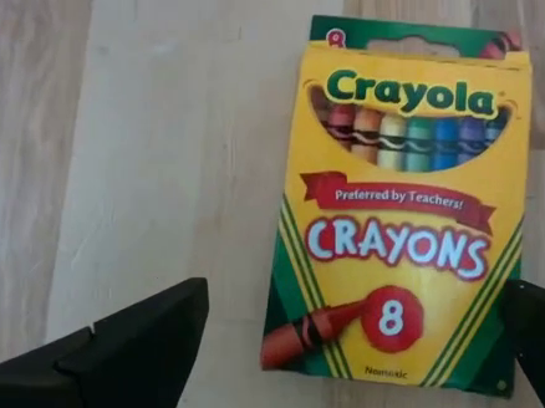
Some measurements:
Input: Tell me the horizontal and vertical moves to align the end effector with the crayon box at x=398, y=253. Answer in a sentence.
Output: Lining up the fingers on the crayon box means moving them 1.2 centimetres right and 0.9 centimetres up.
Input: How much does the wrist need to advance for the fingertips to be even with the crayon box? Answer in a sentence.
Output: The forward offset of the crayon box from the gripper's fingertips along the gripper's axis is 0.6 centimetres.
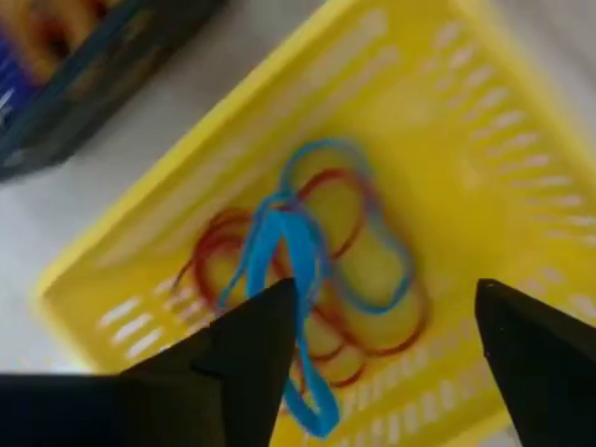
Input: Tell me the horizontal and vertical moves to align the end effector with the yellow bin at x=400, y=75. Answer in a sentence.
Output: Lining up the fingers on the yellow bin means moving them 0.8 centimetres right and 5.5 centimetres up.
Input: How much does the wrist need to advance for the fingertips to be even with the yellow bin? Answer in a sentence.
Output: The forward offset of the yellow bin from the gripper's fingertips along the gripper's axis is 6.1 centimetres.
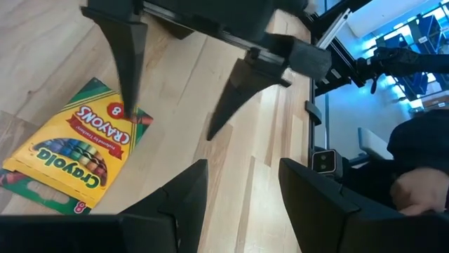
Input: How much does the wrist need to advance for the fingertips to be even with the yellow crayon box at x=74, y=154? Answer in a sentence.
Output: The forward offset of the yellow crayon box from the gripper's fingertips along the gripper's axis is 7.3 centimetres.
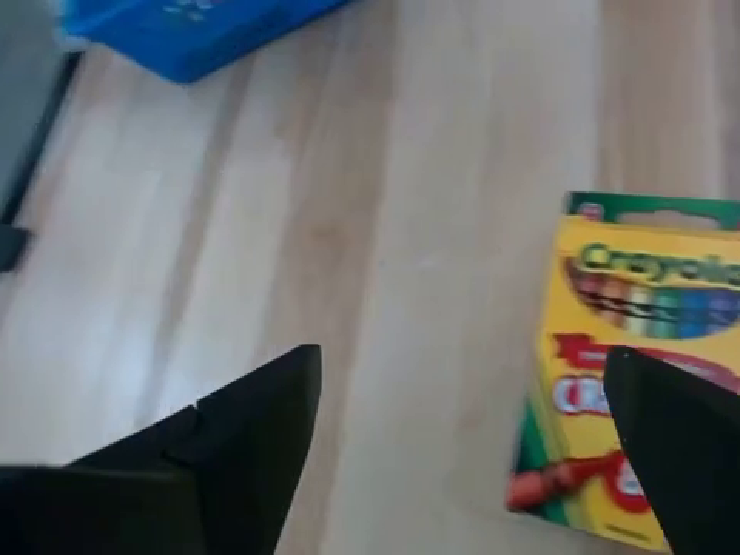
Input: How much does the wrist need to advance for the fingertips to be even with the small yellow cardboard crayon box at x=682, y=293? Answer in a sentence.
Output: The forward offset of the small yellow cardboard crayon box from the gripper's fingertips along the gripper's axis is 4.8 centimetres.
